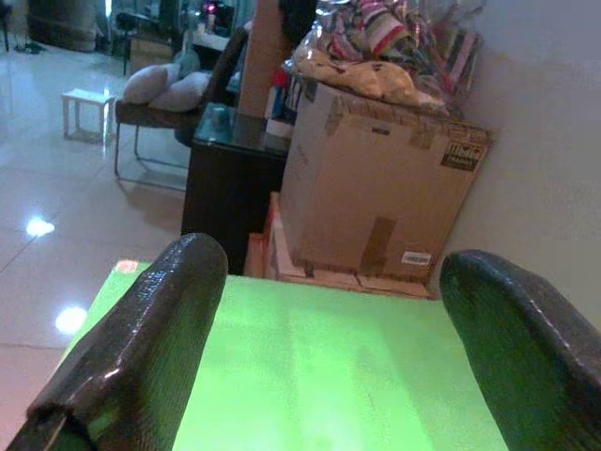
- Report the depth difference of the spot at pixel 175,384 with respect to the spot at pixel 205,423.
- around -9.7 inches
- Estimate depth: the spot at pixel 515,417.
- around 2.8 inches
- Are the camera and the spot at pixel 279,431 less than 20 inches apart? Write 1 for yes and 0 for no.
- 1
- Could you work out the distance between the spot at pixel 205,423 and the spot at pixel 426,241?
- around 23.0 inches
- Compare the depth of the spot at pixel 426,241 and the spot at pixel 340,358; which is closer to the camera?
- the spot at pixel 340,358
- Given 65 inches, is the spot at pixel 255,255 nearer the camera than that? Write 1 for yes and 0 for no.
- 1
